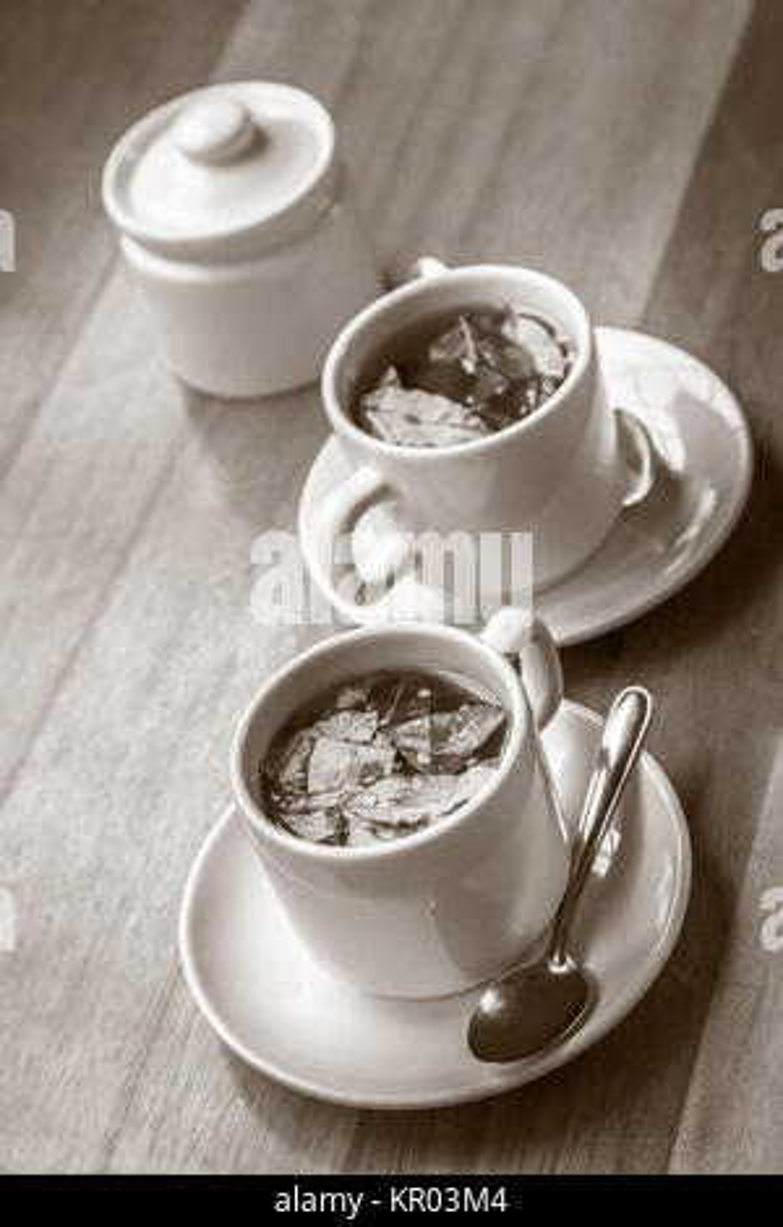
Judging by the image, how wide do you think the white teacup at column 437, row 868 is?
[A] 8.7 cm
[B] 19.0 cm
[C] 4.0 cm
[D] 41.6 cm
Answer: [A] 8.7 cm
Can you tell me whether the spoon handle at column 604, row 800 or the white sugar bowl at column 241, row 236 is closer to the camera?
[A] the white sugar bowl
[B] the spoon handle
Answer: [B] the spoon handle
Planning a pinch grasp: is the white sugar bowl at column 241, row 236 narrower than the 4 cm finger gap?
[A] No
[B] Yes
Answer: [A] No
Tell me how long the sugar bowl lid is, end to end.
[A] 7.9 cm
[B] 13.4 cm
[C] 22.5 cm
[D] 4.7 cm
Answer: [A] 7.9 cm
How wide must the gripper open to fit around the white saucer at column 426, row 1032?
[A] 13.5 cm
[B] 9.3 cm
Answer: [A] 13.5 cm
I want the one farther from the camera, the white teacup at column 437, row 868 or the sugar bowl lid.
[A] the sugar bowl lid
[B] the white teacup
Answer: [A] the sugar bowl lid
